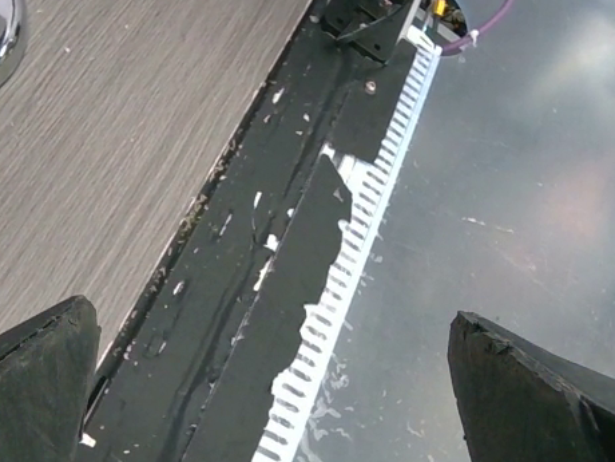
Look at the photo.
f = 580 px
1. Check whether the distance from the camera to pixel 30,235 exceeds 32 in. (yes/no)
No.
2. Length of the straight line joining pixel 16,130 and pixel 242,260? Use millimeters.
About 169 mm, straight-line.
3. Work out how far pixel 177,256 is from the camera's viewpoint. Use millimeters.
Looks like 385 mm.
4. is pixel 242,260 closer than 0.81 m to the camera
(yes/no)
Yes.
